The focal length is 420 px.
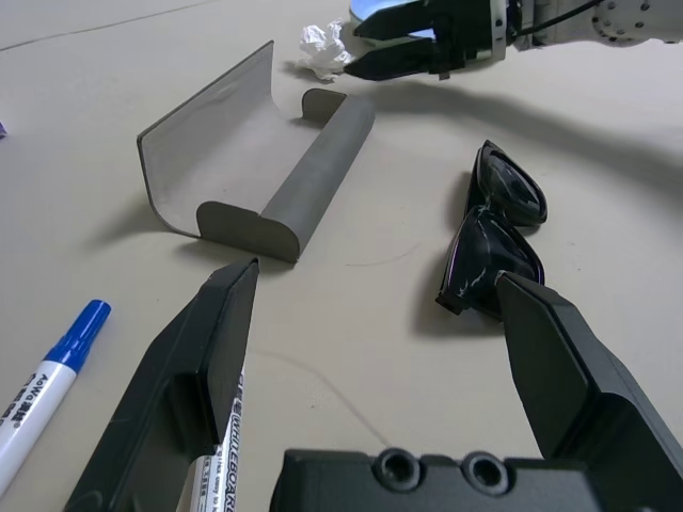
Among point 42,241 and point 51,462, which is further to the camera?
point 42,241

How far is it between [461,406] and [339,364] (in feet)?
0.173

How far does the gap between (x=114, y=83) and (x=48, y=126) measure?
0.254 ft

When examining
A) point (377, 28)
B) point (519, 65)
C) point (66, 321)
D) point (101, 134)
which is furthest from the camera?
point (519, 65)

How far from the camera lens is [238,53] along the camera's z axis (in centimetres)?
41.5

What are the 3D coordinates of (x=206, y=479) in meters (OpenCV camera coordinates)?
(-0.044, 0.072, 0.136)

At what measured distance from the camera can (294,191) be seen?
22.5 centimetres

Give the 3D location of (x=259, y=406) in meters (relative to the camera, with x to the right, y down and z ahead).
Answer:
(-0.032, 0.058, 0.166)

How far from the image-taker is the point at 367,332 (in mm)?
194

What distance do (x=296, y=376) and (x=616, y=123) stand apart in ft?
1.202

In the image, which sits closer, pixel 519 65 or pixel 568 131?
pixel 568 131

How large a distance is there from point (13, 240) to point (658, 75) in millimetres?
599

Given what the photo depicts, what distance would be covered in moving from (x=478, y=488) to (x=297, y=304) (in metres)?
0.153

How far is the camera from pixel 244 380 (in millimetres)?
174

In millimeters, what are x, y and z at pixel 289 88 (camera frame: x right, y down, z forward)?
(-45, -153, 372)

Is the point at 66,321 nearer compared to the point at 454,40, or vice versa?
the point at 66,321

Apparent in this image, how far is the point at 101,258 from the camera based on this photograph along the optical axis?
217 millimetres

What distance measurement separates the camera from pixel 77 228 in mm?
230

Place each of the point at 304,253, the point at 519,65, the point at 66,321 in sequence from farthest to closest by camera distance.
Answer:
1. the point at 519,65
2. the point at 304,253
3. the point at 66,321

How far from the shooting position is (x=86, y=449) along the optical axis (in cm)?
15.0

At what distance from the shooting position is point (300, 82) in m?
0.381

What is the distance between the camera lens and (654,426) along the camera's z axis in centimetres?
7.1

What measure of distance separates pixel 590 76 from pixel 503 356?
1.302ft
